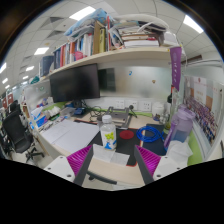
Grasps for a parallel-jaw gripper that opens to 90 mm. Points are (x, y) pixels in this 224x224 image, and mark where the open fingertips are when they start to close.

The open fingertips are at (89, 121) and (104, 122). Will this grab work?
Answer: No

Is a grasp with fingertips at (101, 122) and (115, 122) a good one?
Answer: Yes

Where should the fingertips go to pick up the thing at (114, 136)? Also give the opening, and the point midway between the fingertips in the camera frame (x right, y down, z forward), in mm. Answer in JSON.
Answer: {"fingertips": [[98, 124], [116, 124]], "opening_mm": 74, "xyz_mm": [-22, 52, 354]}

